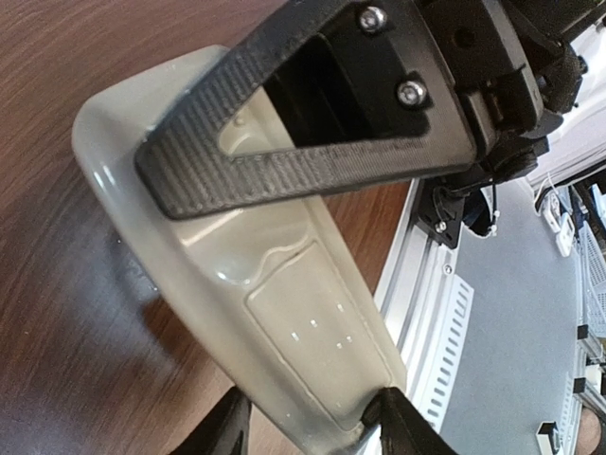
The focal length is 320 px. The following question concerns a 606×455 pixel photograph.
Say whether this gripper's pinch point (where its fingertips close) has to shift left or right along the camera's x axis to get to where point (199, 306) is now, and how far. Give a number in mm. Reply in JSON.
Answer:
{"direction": "left", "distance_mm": 25}

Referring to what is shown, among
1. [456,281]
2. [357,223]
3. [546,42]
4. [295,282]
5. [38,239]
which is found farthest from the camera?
[456,281]

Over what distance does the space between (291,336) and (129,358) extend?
16.1 centimetres

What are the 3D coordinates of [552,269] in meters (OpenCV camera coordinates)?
(0.444, 0.060, 0.470)

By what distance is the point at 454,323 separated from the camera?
0.307m

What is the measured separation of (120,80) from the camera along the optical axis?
0.227m

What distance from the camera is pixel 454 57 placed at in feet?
0.234

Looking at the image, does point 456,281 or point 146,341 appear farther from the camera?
point 456,281

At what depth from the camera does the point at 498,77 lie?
0.072 meters

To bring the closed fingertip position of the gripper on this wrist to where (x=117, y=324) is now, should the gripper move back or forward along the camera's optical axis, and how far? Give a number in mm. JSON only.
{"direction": "forward", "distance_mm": 83}

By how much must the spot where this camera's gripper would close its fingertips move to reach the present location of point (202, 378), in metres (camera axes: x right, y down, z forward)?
(-0.074, 0.041, 0.096)

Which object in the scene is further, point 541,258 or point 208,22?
point 541,258

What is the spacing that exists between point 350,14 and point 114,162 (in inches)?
2.53

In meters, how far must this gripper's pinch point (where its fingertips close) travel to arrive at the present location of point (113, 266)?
0.167

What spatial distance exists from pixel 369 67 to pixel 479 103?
0.032 meters

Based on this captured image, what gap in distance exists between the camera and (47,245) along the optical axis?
0.546 feet

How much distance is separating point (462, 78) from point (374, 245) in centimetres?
22.6

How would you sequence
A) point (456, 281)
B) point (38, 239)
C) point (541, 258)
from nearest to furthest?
point (38, 239) < point (456, 281) < point (541, 258)

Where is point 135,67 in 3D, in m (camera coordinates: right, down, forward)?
(-0.163, -0.157, 0.237)

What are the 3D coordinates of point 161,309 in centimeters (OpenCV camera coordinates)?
(-10.0, 4.8, 19.3)

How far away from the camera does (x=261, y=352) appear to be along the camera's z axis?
0.225 ft

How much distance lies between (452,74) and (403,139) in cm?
2.8

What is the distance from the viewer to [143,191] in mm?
56

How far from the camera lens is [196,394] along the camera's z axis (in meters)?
0.184

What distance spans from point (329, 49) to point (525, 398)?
1.543 feet

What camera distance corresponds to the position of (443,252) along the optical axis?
1.089ft

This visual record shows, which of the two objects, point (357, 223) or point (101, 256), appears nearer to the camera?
point (101, 256)
